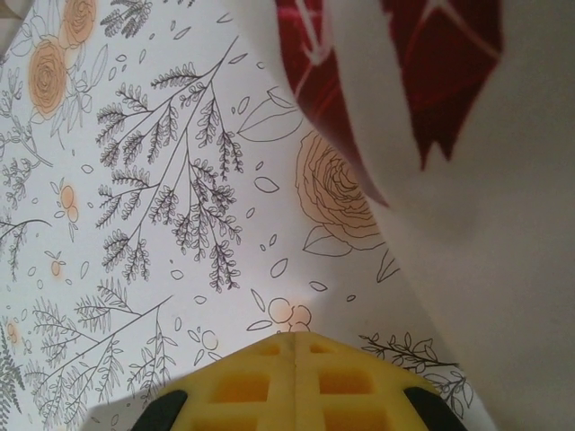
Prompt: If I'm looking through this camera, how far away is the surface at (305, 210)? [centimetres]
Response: approx. 11.0 cm

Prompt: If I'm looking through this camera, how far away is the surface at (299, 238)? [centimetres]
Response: approx. 11.2 cm

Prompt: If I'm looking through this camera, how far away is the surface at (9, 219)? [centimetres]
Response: approx. 21.9 cm

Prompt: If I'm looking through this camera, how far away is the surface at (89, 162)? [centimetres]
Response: approx. 16.9 cm

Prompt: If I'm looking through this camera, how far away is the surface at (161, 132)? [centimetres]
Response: approx. 14.1 cm

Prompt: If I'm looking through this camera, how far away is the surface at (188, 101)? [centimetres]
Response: approx. 13.2 cm

